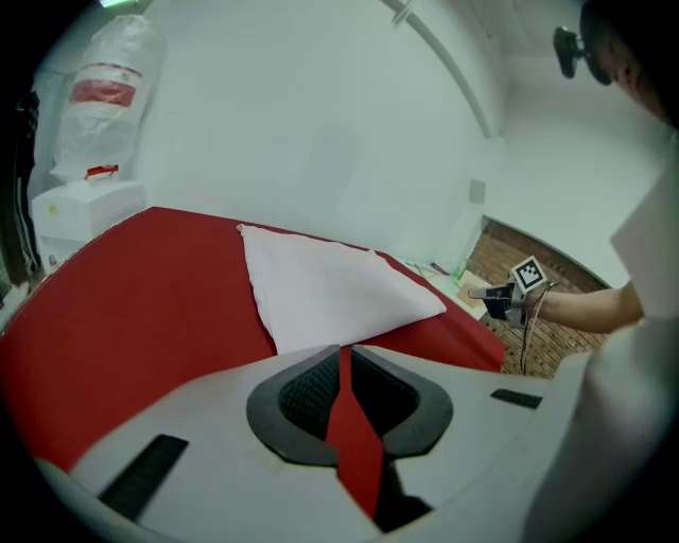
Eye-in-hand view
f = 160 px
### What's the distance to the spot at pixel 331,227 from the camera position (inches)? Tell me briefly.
Seen from the camera, the spot at pixel 331,227 lies at a depth of 30in.

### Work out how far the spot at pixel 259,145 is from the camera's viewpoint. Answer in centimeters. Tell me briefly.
Relative to the camera, the spot at pixel 259,145 sits at a depth of 45cm.

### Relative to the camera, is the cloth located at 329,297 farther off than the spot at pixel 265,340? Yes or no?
yes

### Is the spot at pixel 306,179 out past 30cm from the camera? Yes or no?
yes

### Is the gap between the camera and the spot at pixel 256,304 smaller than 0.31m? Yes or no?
yes

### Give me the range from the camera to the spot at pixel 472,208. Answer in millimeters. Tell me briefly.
The spot at pixel 472,208 sits 1203mm from the camera.

